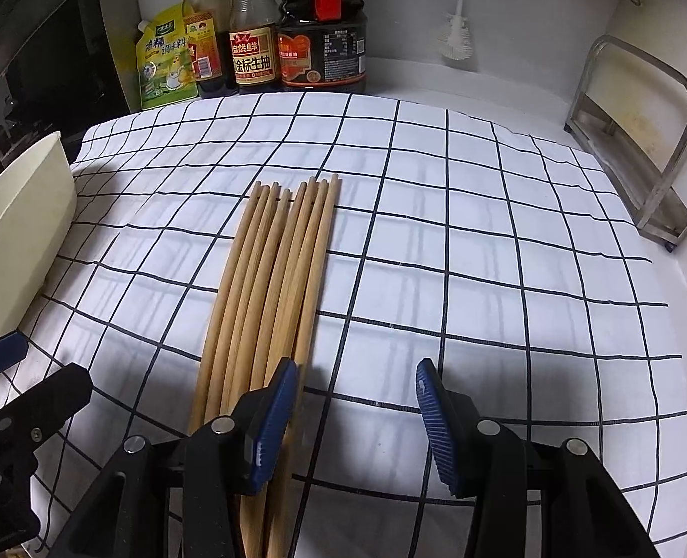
<question>The spot at pixel (357, 366) further away than the spot at pixel (267, 153)? (Y/N)</question>
<answer>N</answer>
<question>I'd like the distance from the camera to the spot at pixel (440, 429). Write numbers in words.</question>
<answer>three inches</answer>
<question>What is the depth value of the spot at pixel (605, 346)? Write numbers in words.</question>
<answer>five inches</answer>
<question>Depth estimate for the spot at pixel (471, 356), please. Write numbers in words.</question>
<answer>five inches</answer>
<question>Can you measure the spot at pixel (471, 356) to the spot at pixel (605, 346)? Write numbers in words.</question>
<answer>four inches</answer>
